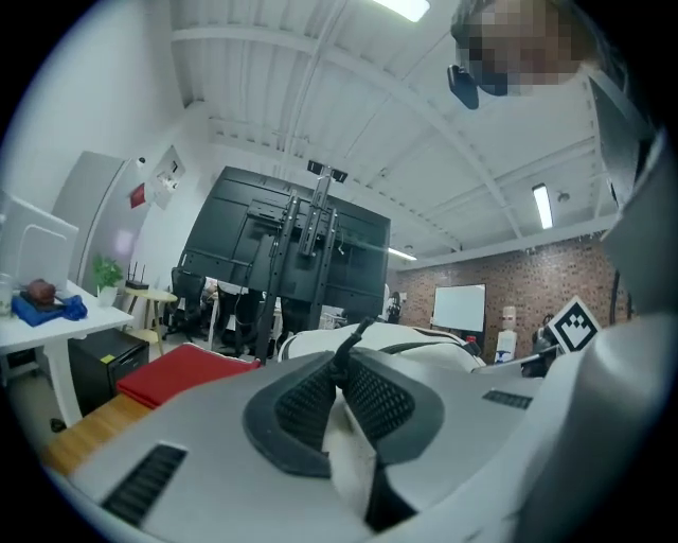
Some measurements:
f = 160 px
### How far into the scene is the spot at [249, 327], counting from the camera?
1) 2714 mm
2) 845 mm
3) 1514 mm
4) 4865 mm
3) 1514 mm

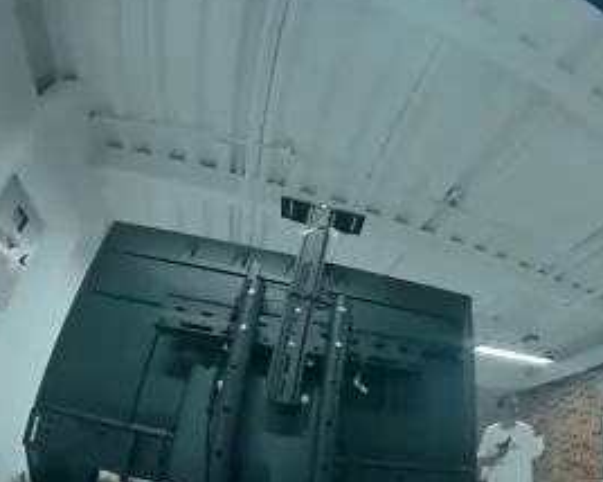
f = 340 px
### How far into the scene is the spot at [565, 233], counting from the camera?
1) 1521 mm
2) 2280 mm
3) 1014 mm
2) 2280 mm

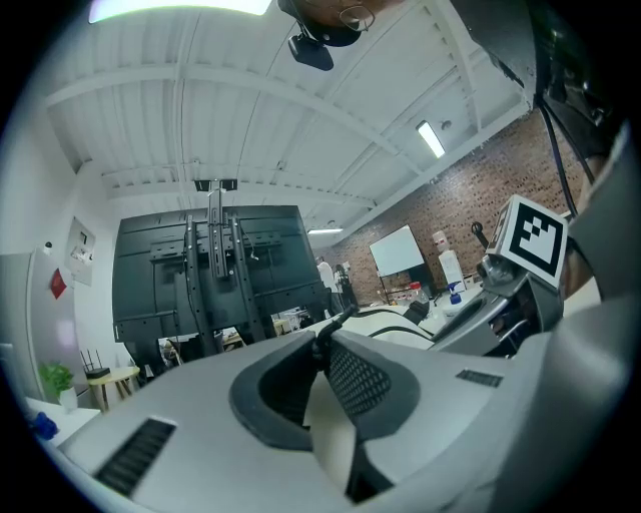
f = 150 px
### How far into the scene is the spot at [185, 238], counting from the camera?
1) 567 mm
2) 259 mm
1) 567 mm

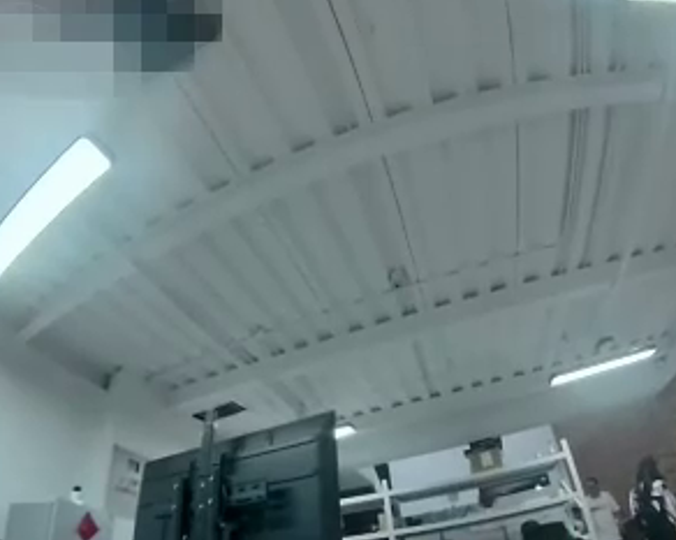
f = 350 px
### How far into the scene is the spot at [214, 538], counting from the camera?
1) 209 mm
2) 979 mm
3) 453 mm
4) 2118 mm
2) 979 mm

